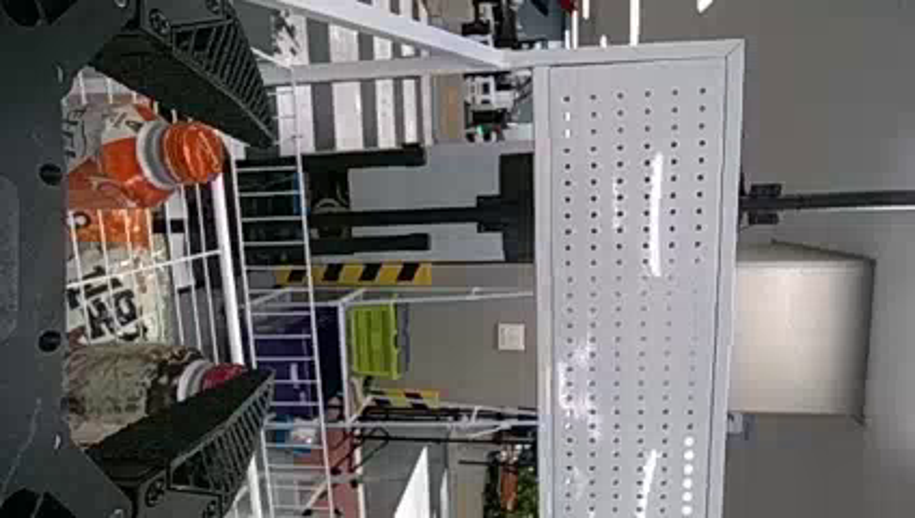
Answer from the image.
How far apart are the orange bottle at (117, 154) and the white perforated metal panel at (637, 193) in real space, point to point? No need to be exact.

41 centimeters

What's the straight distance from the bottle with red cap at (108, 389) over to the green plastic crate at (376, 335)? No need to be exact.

166 centimeters

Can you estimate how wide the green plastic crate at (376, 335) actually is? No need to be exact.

23 centimeters

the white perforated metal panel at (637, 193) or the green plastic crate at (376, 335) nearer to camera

the white perforated metal panel

